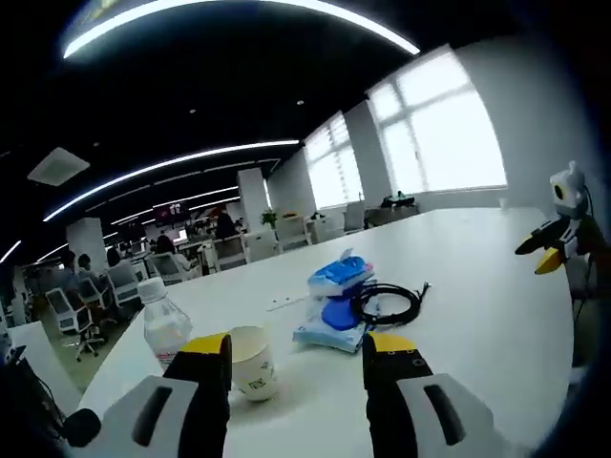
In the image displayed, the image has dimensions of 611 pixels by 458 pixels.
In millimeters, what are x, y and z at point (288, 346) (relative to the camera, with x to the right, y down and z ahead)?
(-23, 175, 307)

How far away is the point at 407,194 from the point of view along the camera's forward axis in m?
2.496

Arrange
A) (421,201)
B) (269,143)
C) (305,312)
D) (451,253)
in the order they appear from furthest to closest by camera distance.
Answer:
(269,143) → (421,201) → (451,253) → (305,312)

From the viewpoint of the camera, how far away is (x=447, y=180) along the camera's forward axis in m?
1.840

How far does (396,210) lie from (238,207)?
4.702 m

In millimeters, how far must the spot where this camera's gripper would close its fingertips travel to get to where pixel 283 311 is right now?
342

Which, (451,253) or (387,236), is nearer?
(451,253)

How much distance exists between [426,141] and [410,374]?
272.3cm

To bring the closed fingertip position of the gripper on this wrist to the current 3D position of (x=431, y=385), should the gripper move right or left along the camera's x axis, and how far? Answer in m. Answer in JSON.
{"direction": "right", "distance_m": 0.049}

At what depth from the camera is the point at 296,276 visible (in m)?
0.689

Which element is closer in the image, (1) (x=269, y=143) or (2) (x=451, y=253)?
(2) (x=451, y=253)

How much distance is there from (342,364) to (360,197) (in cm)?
352.8

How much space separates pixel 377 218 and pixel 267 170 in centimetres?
438.5

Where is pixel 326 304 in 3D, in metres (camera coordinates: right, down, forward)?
(0.048, 0.128, 0.400)

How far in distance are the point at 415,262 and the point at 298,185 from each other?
17.634ft

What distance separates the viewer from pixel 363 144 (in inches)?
119.05

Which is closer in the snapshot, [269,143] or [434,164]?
[434,164]

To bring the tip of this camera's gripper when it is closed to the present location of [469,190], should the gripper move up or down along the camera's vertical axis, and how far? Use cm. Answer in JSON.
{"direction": "up", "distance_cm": 60.7}

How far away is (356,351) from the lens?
25.9 centimetres

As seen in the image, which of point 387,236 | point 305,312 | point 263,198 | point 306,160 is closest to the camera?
point 305,312

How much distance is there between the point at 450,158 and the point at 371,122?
4.847 feet

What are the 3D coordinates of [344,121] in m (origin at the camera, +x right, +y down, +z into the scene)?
(0.788, -2.284, 3.286)

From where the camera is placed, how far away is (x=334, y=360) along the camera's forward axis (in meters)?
0.253

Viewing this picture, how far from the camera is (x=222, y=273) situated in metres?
0.955

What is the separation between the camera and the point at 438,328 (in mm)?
244

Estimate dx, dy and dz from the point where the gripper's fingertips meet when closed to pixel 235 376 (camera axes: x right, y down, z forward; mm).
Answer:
(-71, 96, 53)

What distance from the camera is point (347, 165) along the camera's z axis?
3643 millimetres
